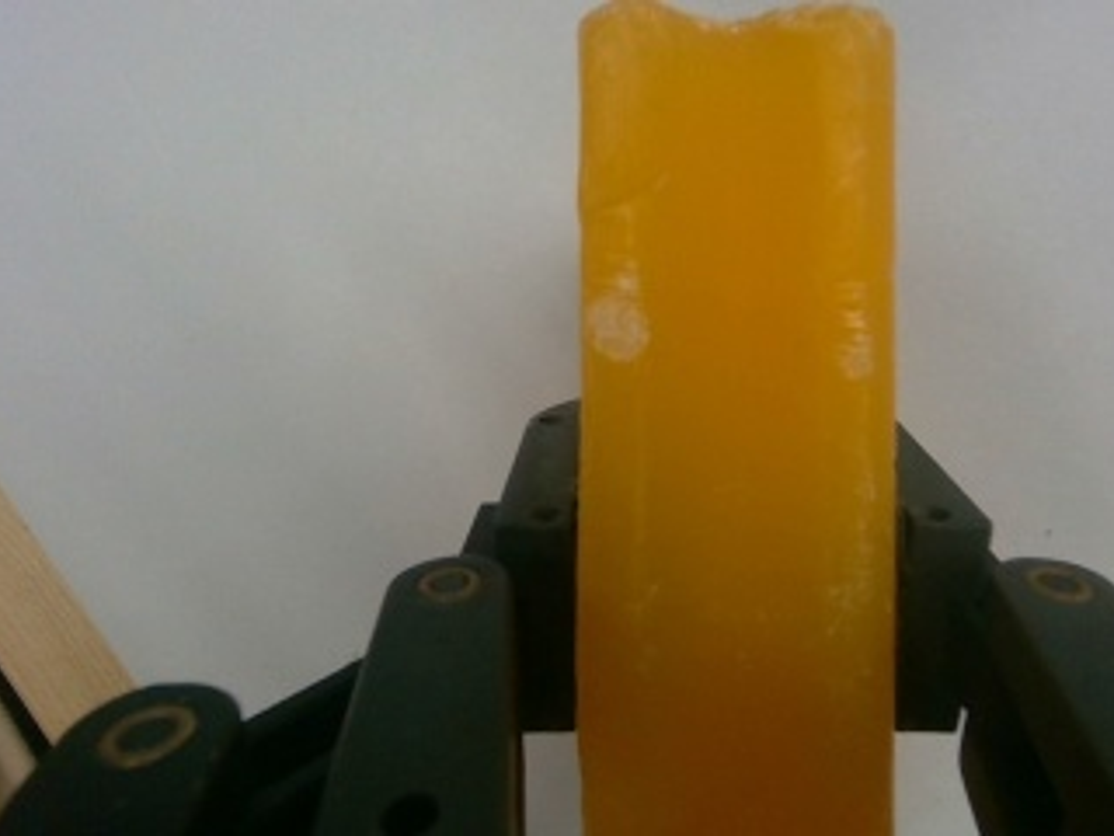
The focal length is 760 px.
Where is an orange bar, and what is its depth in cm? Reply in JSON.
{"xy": [732, 193], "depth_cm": 7.2}
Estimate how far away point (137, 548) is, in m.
0.152
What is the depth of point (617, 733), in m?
0.074
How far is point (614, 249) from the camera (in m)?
0.073
